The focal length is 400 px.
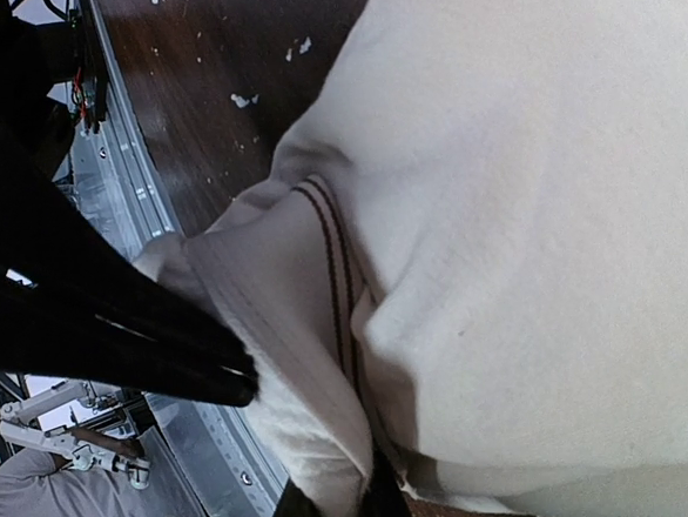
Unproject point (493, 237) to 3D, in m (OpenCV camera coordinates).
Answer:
(0.024, -0.003, 0.060)

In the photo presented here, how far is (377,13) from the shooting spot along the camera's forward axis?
0.224ft

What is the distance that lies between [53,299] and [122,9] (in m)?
0.241

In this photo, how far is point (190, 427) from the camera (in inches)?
12.65

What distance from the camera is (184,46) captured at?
137 millimetres

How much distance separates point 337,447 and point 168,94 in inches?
6.45

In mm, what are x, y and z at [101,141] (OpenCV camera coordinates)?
(-212, -102, 296)

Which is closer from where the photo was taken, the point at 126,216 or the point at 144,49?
the point at 144,49

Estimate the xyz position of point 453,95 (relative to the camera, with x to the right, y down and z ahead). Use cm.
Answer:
(1.9, -2.8, 6.2)

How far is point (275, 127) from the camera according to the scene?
105 mm

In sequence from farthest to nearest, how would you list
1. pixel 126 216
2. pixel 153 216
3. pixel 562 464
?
pixel 126 216 → pixel 153 216 → pixel 562 464

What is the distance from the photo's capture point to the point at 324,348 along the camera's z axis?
85mm

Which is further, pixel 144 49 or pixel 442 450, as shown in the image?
pixel 144 49

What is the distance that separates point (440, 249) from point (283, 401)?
0.044 meters

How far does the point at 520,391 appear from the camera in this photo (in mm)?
63

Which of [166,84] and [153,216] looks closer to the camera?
[166,84]

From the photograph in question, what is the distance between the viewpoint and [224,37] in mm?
113

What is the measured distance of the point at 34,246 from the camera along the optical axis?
5.4cm

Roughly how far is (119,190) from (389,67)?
27.2 centimetres

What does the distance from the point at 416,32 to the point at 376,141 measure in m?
0.022

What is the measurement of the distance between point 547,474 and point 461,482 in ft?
0.070

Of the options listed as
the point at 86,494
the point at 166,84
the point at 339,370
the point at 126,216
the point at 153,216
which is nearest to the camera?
the point at 339,370

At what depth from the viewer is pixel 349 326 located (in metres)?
0.088
